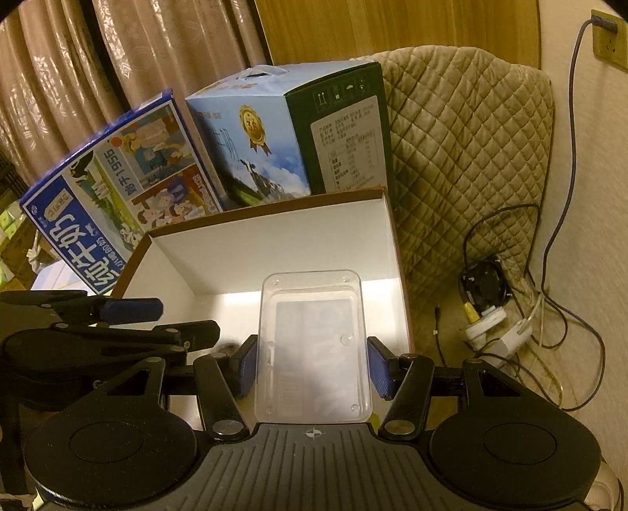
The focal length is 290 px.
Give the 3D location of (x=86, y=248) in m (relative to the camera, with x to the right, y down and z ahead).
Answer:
(-0.349, -0.037, 0.357)

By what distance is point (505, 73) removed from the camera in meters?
0.319

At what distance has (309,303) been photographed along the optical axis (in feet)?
0.465

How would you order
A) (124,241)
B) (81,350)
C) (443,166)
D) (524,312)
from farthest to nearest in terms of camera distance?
(524,312)
(443,166)
(124,241)
(81,350)

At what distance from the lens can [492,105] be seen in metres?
0.363

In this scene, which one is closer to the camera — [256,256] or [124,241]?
[256,256]

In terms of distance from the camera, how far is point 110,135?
0.931 feet

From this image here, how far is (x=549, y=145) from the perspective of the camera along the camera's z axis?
39.3cm

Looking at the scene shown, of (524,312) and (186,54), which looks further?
(186,54)

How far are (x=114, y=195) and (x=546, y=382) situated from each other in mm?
839

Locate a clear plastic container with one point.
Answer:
[309, 314]

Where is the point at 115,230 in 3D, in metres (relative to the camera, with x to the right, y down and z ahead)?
(-0.293, -0.062, 0.369)

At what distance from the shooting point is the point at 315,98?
220mm

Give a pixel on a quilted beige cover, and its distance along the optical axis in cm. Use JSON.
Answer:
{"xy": [471, 149], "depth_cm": 41.9}

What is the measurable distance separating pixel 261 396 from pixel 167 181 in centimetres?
35.5

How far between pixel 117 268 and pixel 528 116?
74.4 cm

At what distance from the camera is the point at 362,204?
0.242 meters

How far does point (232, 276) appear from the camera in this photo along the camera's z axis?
1.061 ft

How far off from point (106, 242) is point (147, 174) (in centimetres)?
12.8
